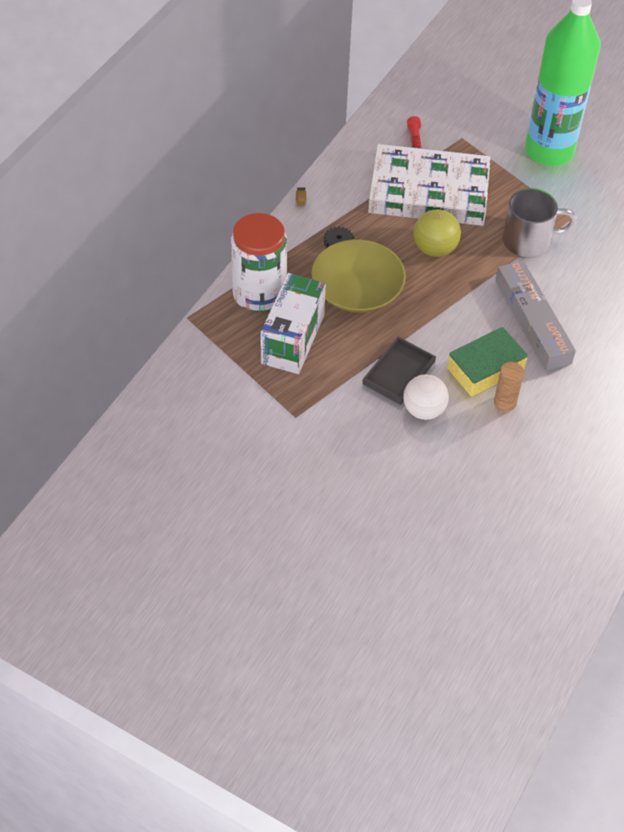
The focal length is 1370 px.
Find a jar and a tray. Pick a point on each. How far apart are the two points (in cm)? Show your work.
Jar: at (258, 261), depth ≈ 205.8 cm
Tray: at (398, 369), depth ≈ 209.8 cm
Gap across the image ≈ 26.7 cm
Depth gap = 209.8 − 205.8 = 4.0 cm
Total distance = √(gap across the image² + depth gap²) = √(26.7² + 4.0²) = 27.0 cm
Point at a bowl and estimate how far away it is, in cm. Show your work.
Pixel: (359, 275)
Opposite edges: (312, 276), (405, 276)
Size in the image = 405 − 312 = 93 px
Physical size ≈ 14.7 cm
Depth = focal length × physical size / size in the image = 1370 × 14.7 / 93 = 216.5 cm
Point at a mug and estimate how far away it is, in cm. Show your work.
Pixel: (533, 222)
Opposite edges: (512, 252), (552, 197)
Size in the image = √((552 − 512)² + (252 − 197)²) = 68 px
Physical size ≈ 10.9 cm
Depth = focal length × physical size / size in the image = 1370 × 10.9 / 68 = 219.6 cm
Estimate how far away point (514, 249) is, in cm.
223.9
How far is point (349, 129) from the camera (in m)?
2.414
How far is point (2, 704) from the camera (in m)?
1.374
